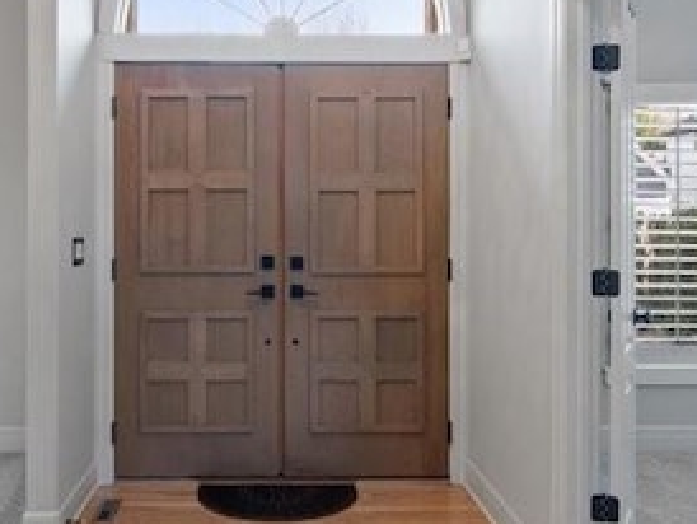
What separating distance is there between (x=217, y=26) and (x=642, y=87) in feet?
8.34

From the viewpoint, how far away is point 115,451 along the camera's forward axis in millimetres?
4486

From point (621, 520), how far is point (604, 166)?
1.26 meters

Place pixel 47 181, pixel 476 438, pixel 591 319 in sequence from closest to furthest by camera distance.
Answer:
pixel 591 319, pixel 47 181, pixel 476 438

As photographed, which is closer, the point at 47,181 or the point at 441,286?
the point at 47,181

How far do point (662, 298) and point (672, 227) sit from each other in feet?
1.43

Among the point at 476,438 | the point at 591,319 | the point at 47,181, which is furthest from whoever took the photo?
the point at 476,438

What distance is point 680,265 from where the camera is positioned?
531 centimetres

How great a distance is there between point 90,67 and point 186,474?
7.17ft

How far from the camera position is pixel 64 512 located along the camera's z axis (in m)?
3.78

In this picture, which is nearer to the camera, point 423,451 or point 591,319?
point 591,319

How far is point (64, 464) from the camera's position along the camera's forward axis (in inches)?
150

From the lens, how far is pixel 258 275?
4.58 m

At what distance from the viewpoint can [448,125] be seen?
4.60 m

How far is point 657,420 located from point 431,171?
6.79 ft

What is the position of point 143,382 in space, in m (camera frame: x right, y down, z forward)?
(-1.09, 0.64, 4.51)

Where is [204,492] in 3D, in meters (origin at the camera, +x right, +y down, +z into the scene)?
(-0.74, 1.17, 4.34)

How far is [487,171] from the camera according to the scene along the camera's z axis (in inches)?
166

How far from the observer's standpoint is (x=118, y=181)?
4461mm

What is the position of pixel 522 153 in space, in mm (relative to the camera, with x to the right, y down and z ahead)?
(715, -450, 3589)

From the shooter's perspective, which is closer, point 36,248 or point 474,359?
point 36,248

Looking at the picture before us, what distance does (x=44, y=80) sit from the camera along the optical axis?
11.8ft

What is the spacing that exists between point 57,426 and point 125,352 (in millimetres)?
875
